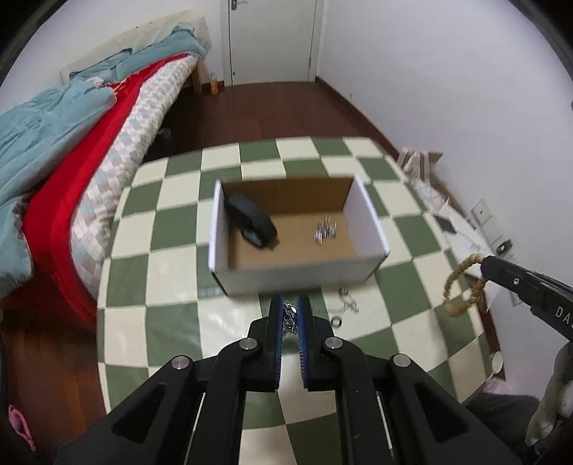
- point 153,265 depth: 26.2 cm
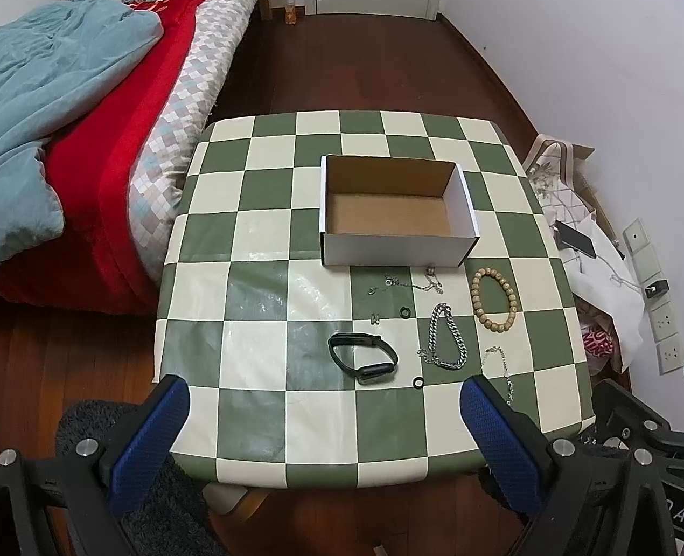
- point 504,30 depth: 112.5 cm
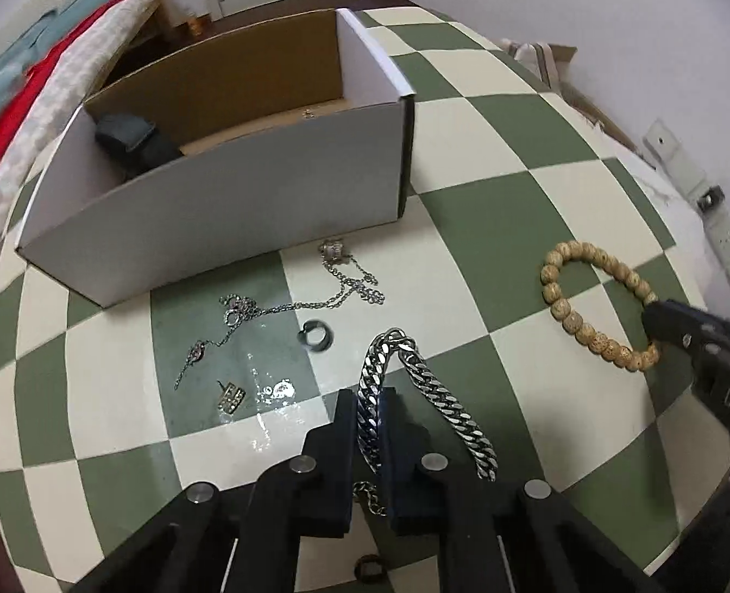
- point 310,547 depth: 10.4 cm
